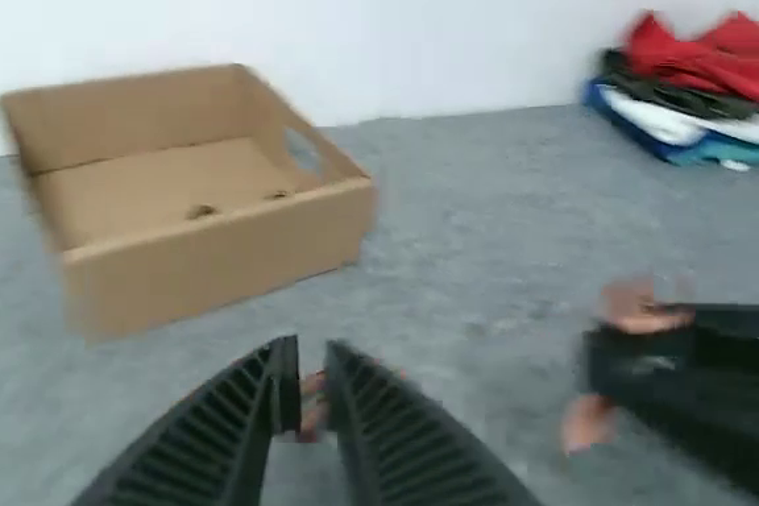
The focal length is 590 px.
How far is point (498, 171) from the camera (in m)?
0.54
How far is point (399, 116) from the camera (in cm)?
60.0
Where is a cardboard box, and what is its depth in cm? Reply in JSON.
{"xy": [199, 261], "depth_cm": 33.2}
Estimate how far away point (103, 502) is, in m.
0.08
